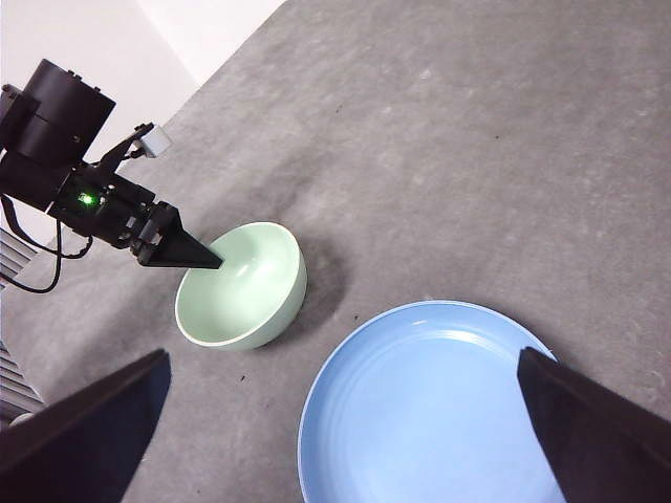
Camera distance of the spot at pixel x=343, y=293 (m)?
Estimated at 0.459m.
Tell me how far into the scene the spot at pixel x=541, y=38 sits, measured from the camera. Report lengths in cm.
Roughly 56.4cm.
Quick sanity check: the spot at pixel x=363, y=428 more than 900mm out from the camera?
No
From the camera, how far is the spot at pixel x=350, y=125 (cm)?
Roughly 61.7cm.
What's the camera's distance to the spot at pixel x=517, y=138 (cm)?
Roughly 48.6cm.
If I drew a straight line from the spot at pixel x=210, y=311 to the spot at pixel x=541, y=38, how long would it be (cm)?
Close to 49.4cm.
